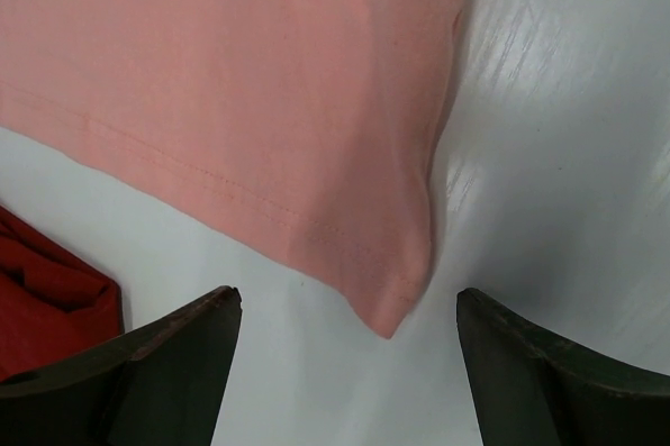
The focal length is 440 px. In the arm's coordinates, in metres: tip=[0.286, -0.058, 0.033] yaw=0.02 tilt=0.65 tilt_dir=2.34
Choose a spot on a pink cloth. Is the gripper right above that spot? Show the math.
Pink cloth: pixel (265, 99)
Where the gripper would land: (364, 275)
Offset right in the picture ≈ -0.035 m
Offset up in the picture ≈ 0.061 m
Picture right, in the arm's axes = (cos(yaw), sin(yaw)) = (cos(0.02), sin(0.02)) = (1.000, 0.020)
Picture up, in the arm's axes = (-sin(yaw), cos(yaw)) = (-0.020, 1.000)
Move = offset right × picture right + offset up × picture up = -0.035 × (1.000, 0.020) + 0.061 × (-0.020, 1.000) = (-0.036, 0.060) m
Goal = tip + move = (0.286, -0.058) + (-0.036, 0.060) = (0.250, 0.002) m
Length of the move = √((-0.036)² + 0.060²) = 0.070 m
Lined up (within 0.02 m)? 0.070 ≥ 0.02, so no
